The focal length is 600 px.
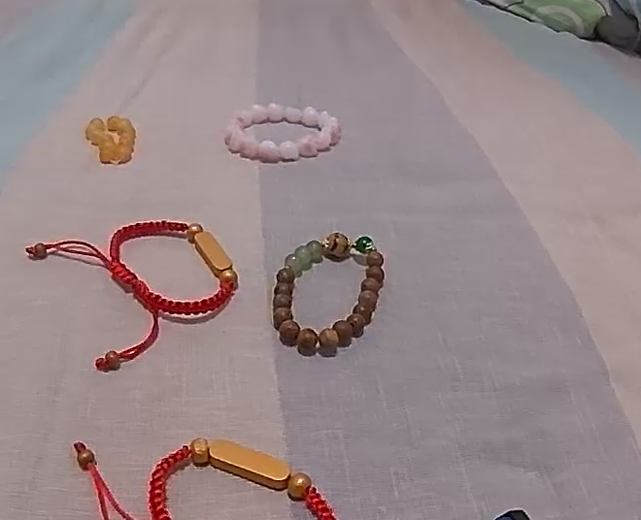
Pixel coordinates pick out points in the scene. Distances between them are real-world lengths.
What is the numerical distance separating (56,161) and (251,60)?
0.22 meters

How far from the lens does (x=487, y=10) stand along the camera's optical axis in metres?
0.78

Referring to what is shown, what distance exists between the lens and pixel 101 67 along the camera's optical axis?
0.48 m

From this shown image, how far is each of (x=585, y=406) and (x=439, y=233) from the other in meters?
0.12

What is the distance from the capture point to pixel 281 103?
419mm

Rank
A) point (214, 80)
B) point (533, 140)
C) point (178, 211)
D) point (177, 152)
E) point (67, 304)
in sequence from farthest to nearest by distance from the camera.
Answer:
point (214, 80)
point (533, 140)
point (177, 152)
point (178, 211)
point (67, 304)

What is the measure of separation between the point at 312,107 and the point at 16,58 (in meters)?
0.32

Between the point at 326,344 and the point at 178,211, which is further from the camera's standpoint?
the point at 178,211

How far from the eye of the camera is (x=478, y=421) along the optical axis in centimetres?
21.4

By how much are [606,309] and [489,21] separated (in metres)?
0.57

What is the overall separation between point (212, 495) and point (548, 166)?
307mm

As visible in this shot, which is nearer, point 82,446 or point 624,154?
point 82,446

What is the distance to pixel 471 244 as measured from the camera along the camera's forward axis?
0.978 feet

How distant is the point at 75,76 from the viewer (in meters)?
0.47

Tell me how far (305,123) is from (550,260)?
18.0 cm

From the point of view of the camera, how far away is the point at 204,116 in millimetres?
395

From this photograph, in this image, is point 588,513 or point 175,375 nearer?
point 588,513

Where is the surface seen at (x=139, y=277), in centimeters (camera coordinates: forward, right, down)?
(25.4, -7.9, 0.7)

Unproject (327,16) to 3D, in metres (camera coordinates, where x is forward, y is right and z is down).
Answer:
(0.646, 0.014, -0.279)

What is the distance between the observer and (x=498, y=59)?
57.9cm

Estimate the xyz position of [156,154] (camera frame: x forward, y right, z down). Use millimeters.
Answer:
(346, -96, -65)

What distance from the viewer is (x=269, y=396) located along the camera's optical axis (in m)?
0.21

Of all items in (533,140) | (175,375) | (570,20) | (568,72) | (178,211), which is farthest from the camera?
(570,20)
